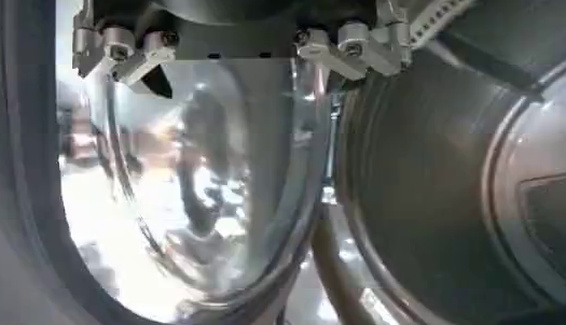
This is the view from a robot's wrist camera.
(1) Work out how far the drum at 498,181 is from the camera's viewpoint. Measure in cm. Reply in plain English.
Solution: The drum at 498,181 sits about 105.2 cm away.
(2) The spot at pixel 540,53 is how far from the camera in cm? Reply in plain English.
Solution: Somewhere near 93.0 cm.
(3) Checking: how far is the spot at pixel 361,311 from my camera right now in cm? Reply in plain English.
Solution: 49.0 cm.
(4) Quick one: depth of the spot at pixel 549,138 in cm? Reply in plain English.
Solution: 97.0 cm.
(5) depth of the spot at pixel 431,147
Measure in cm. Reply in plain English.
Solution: 90.2 cm or so.
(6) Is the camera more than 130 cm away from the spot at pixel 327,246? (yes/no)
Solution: No.
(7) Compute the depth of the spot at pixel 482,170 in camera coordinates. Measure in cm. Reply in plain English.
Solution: I'd estimate 104.1 cm.
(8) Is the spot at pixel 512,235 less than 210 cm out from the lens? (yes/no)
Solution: Yes.
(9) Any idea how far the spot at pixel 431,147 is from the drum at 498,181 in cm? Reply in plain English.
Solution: Roughly 30.5 cm in a straight line.
